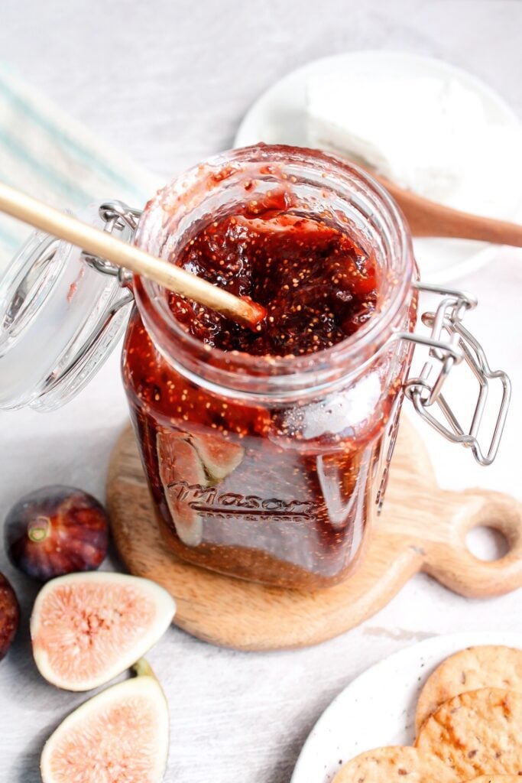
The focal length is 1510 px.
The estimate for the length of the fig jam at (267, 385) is 118 mm.
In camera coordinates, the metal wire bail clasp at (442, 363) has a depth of 391 mm.
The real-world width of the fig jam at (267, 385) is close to 76 mm.
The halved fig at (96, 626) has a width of 46 mm.
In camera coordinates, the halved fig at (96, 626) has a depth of 477 mm.
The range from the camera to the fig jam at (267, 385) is 381 mm.
